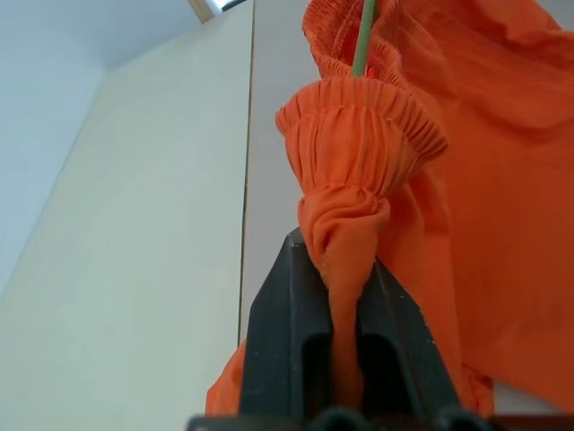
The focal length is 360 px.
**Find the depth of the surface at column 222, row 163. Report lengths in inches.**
16.7 inches

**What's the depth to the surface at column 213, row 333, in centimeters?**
30.3 centimeters

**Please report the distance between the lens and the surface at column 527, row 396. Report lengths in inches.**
7.1 inches

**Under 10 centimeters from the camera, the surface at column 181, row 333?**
Nope

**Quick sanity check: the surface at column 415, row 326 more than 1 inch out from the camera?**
Yep

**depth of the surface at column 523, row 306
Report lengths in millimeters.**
195 millimeters

